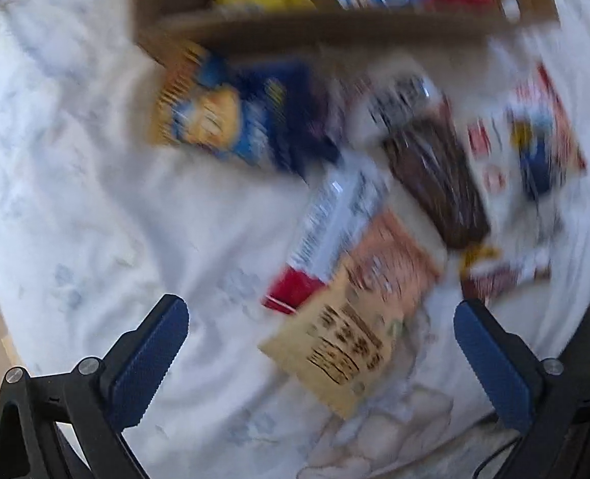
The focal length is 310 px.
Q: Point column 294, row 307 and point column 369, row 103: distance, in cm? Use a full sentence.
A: Measured in 3D, the distance from point column 294, row 307 to point column 369, row 103 is 13.0 centimetres.
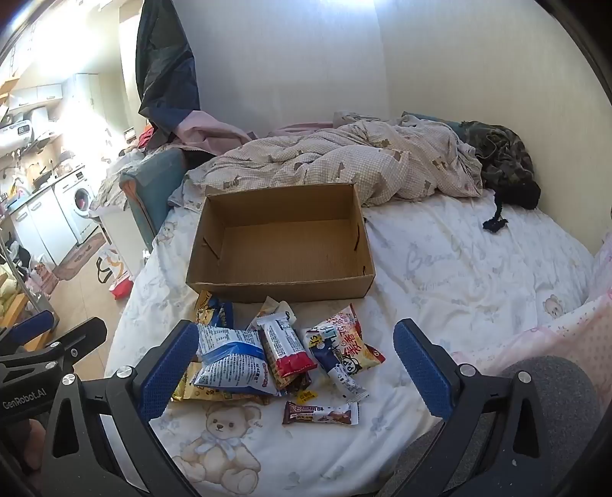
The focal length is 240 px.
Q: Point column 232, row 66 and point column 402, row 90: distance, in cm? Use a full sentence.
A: Measured in 3D, the distance from point column 232, row 66 to point column 402, row 90 is 130.1 centimetres.
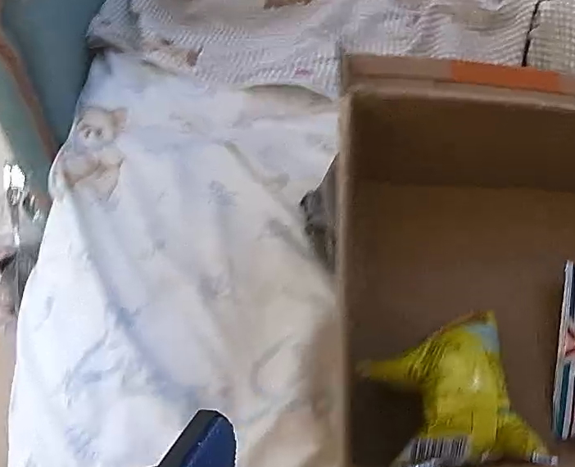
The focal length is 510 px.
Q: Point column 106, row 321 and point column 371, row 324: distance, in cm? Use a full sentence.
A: Measured in 3D, the distance from point column 106, row 321 to point column 371, row 324 is 18.5 centimetres.
